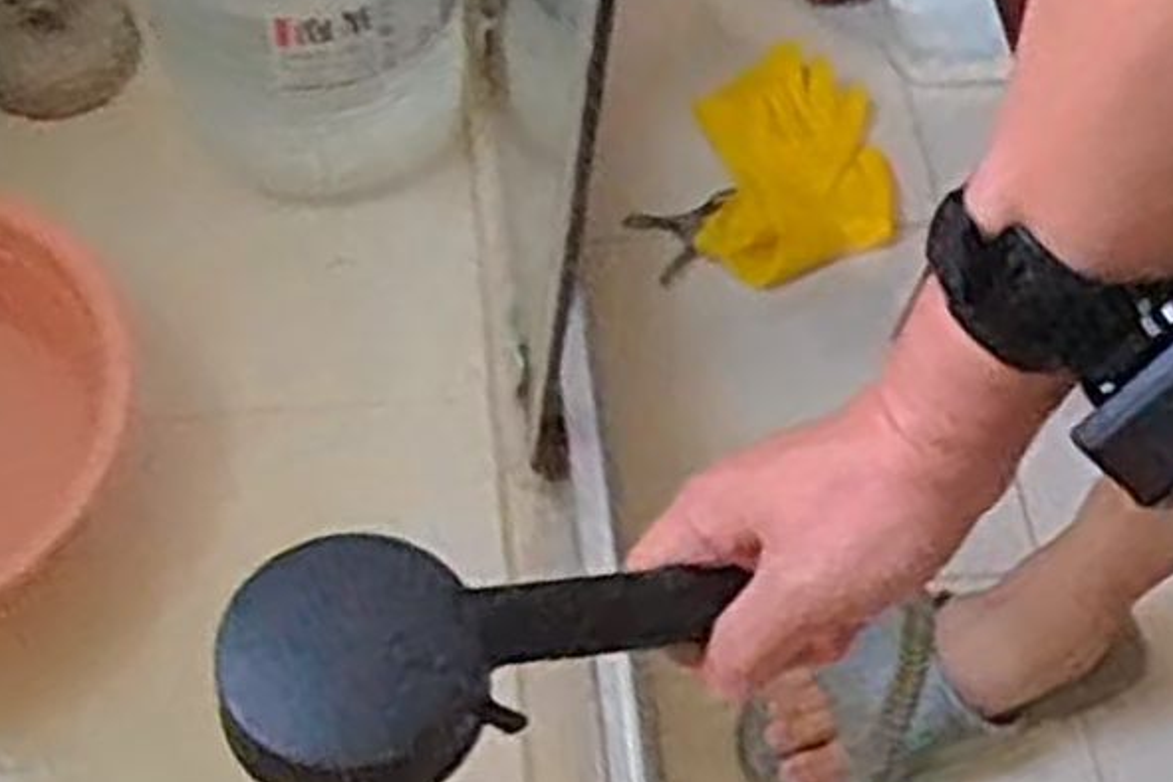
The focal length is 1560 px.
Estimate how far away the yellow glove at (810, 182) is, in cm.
128.5
